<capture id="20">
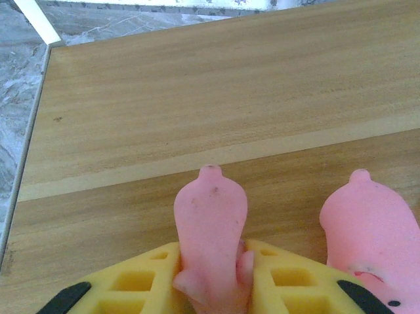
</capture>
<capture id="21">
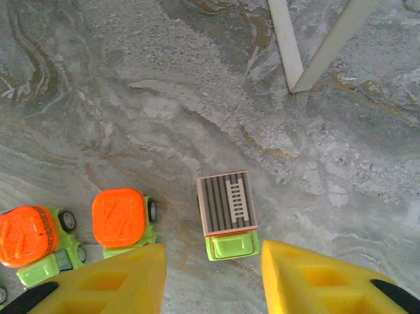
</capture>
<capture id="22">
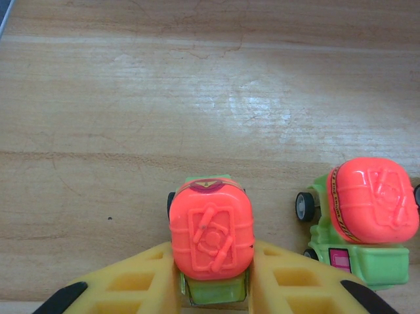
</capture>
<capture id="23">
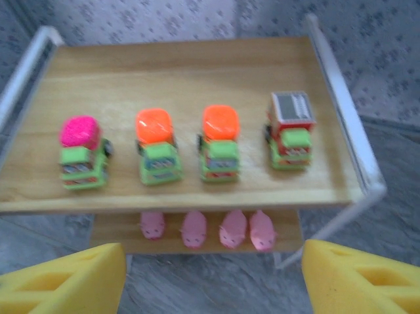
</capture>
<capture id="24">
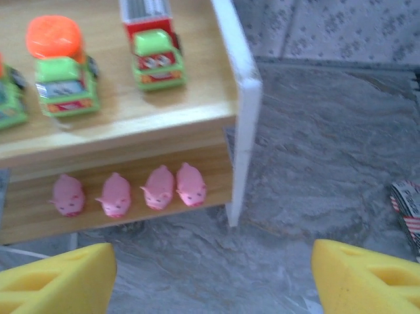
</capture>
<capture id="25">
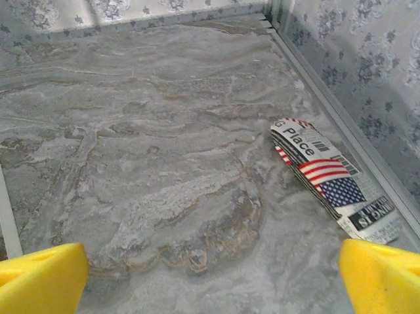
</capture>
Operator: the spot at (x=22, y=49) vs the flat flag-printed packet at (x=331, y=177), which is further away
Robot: the spot at (x=22, y=49)
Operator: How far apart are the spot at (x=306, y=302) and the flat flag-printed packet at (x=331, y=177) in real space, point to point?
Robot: 4.6 inches
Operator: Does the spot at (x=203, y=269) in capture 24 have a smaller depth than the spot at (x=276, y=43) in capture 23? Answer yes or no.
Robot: no
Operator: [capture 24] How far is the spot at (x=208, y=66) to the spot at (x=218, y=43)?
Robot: 0.9 inches
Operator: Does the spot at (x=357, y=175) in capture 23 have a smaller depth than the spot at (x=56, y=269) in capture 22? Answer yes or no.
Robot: no
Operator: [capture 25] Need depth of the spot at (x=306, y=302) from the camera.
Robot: 8.8 inches
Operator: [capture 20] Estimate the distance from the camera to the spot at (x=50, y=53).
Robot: 7.1 inches
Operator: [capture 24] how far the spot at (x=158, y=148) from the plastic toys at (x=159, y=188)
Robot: 2.8 inches
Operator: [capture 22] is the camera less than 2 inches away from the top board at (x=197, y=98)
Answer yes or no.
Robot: no
